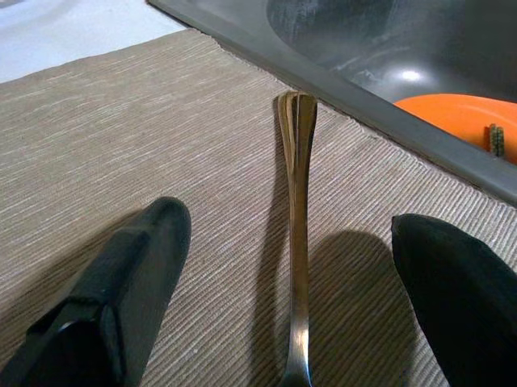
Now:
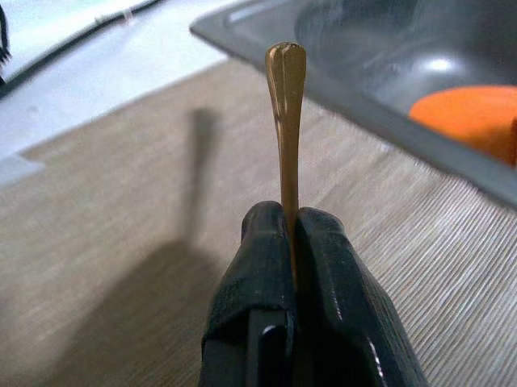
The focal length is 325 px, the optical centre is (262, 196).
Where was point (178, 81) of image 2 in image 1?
[123, 49]
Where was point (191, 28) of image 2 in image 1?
[147, 0]
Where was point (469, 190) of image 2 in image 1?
[465, 187]
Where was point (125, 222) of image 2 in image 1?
[21, 211]
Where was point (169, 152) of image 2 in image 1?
[98, 127]
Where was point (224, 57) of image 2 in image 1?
[181, 30]
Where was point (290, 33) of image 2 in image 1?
[261, 14]
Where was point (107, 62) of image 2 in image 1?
[36, 23]
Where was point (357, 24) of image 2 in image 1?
[332, 22]
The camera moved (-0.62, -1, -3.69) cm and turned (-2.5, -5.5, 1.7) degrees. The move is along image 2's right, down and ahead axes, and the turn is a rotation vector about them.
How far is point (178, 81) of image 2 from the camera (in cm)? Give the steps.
Same point in image 1: (123, 49)
Lens distortion: small
Without the rotation = (123, 49) rotated by (2.5, 5.5, -1.7) degrees = (152, 41)
Parallax in y = 41 - 81 = -40 px
Pixels from centre = 41 - 196 = -155 px
Depth = (focal length × move down - pixels from centre × move ahead) / parallax = (325 × (-1) - (-155) × (-3.69)) / (-40) = (-325 - 571.95) / (-40) = -896.95 / (-40) = 22.4 cm
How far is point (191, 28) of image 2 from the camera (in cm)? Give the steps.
Same point in image 1: (147, 0)
Lens distortion: small
Without the rotation = (147, 0) rotated by (2.5, 5.5, -1.7) degrees = (173, -11)
Parallax in y = -11 - 28 = -39 px
Pixels from centre = -11 - 196 = -207 px
Depth = (focal length × move down - pixels from centre × move ahead) / parallax = (325 × (-1) - (-207) × (-3.69)) / (-39) = (-325 - 763.83) / (-39) = -1088.83 / (-39) = 27.9 cm
